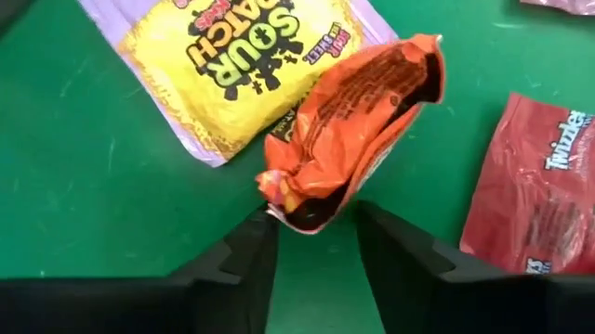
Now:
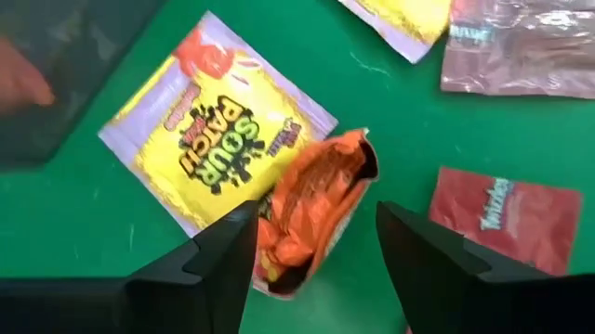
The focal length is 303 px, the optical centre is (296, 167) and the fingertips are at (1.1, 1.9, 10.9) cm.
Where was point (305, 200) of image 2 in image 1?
[338, 121]
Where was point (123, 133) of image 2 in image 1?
[112, 0]
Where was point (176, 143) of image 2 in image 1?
[185, 26]
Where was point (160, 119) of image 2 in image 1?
out of view
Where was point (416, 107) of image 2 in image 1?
[484, 21]
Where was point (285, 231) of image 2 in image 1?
[310, 154]
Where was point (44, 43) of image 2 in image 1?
out of view
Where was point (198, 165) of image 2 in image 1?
[212, 59]
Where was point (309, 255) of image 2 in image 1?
[338, 186]
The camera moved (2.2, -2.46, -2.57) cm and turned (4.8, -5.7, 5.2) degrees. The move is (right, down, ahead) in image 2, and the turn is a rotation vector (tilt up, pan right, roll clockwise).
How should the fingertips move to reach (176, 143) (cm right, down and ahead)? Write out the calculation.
Match in image 1: (185, 26)
Lens distortion: small
Corrected for the turn = (185, 26) rotated by (-4.8, 5.7, -5.2) degrees = (211, 68)
Parallax in y = 68 - 143 = -75 px
Pixels from centre = 68 - 167 = -99 px
Depth = (focal length × move down - pixels from centre × move ahead) / parallax = (303 × (-2.46) - (-99) × (-2.57)) / (-75) = (-745.38 - 254.43) / (-75) = -999.81 / (-75) = 13.3 cm
Right of the camera = (x - centre x) × depth / focal length = (176 - 296) × 13.3 / 303 = -5.3 cm
Down from the camera = (y - centre y) × depth / focal length = (143 - 167) × 13.3 / 303 = -1.1 cm
Offset = (right, down, depth) - fingertips = (-5.3, -1.1, 13.3) - (1.1, 1.9, 10.9) = (-6.4, -3.0, 2.4) cm
Between the fingers? no
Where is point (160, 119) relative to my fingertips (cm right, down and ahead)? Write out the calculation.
Match in image 1: out of view, so can't triangulate
Estimated depth ≈ 14.1 cm
Right of the camera = (x - centre x) × depth / focal length = (160 - 296) × 14.1 / 303 = -6.3 cm
Down from the camera = (y - centre y) × depth / focal length = (119 - 167) × 14.1 / 303 = -2.2 cm
Offset = (right, down, depth) - fingertips = (-6.3, -2.2, 14.1) - (1.1, 1.9, 10.9) = (-7.4, -4.1, 3.2) cm
Between the fingers? no
